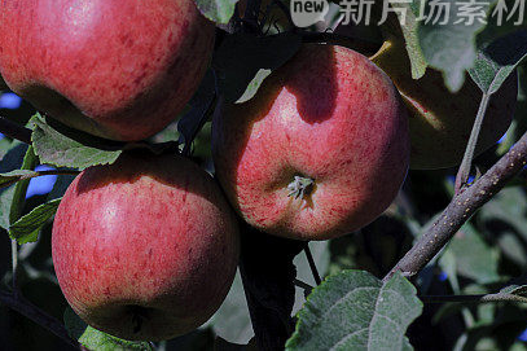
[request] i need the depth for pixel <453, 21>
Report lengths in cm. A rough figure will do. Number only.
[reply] 48
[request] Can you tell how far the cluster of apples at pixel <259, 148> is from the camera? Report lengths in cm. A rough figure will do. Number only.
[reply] 56
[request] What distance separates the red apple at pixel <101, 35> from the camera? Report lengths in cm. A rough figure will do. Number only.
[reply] 54
